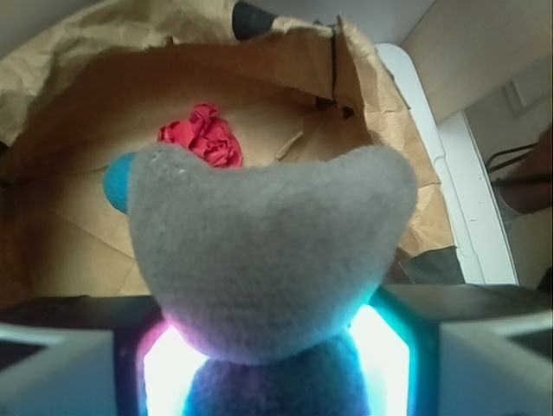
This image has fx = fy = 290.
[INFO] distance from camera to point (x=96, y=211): 20 centimetres.
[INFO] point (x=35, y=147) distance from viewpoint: 19 centimetres.
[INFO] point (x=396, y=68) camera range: 23 centimetres.
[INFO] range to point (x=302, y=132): 21 centimetres.
